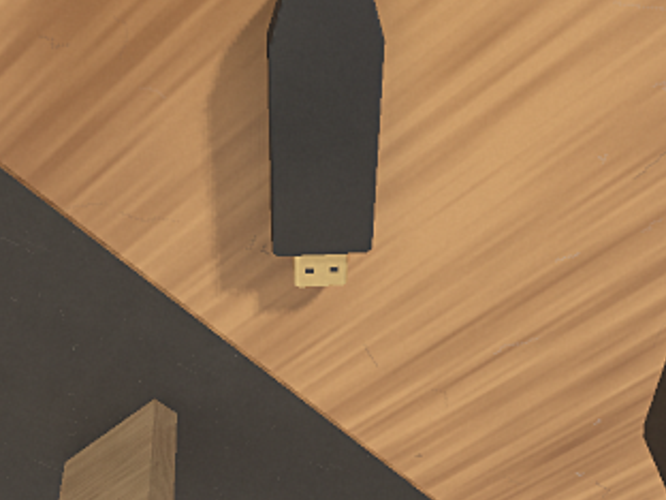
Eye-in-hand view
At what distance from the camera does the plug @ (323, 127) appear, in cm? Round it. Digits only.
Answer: 12
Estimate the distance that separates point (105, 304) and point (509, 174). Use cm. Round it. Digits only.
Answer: 111
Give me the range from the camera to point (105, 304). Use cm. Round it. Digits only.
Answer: 119
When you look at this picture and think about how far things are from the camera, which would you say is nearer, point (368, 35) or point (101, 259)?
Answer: point (368, 35)
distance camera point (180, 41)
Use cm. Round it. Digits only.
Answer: 11
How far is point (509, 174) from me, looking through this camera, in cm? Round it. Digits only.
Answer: 13
